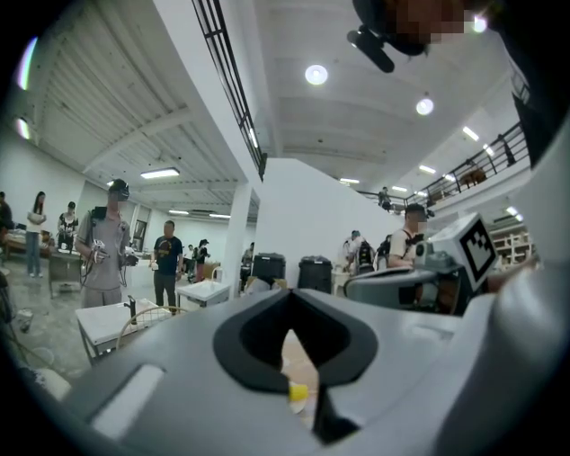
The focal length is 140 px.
The distance from the camera to the spot at x=242, y=231 is 2.35 m.
Seen from the camera, the spot at x=239, y=266 lies at a depth of 2.26 m.
From the viewpoint of this photo, the spot at x=305, y=236 is 3.12 m away.
The spot at x=388, y=282 is at a depth of 0.12 m.
Depth comparison of the spot at x=182, y=227 and the spot at x=213, y=148: the farther is the spot at x=182, y=227.
From where the picture was taken, the spot at x=270, y=166 is about 3.58 m away.
The spot at x=388, y=282 and the spot at x=182, y=227 are 6.98 m apart.
The distance of the spot at x=270, y=166 from the spot at x=242, y=231 is about 2.20 m.
